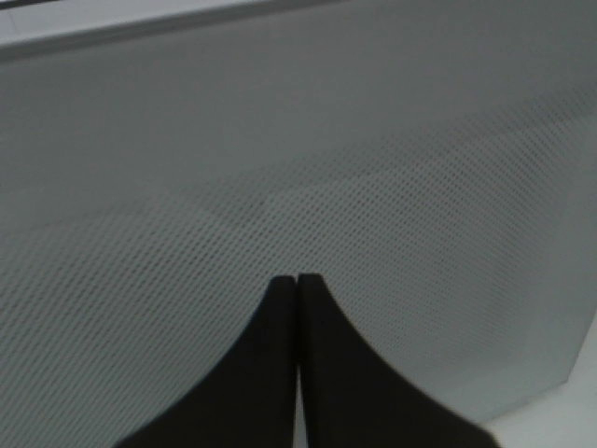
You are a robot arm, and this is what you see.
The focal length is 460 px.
* **less depth (the surface at (363, 194) vs the surface at (43, 226)):** The surface at (43, 226).
* **the surface at (533, 423) depth value:** 27.3 centimeters.
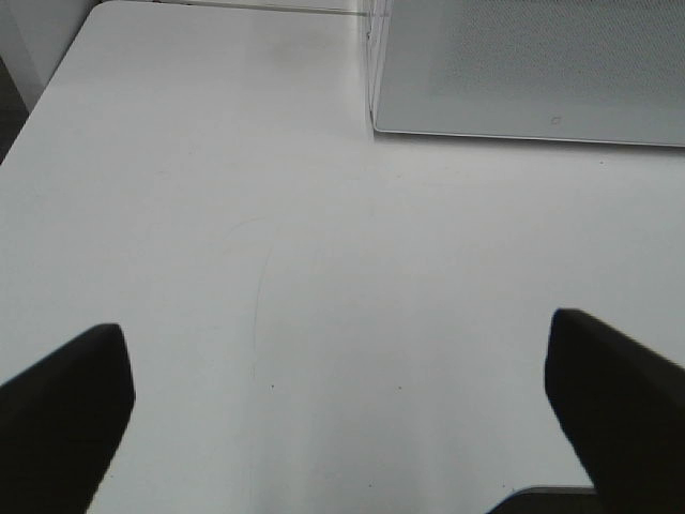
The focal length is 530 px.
* **less depth (the surface at (72, 140) vs the surface at (184, 354)):** The surface at (184, 354).
* **the surface at (380, 242) depth value:** 45.6 centimeters.
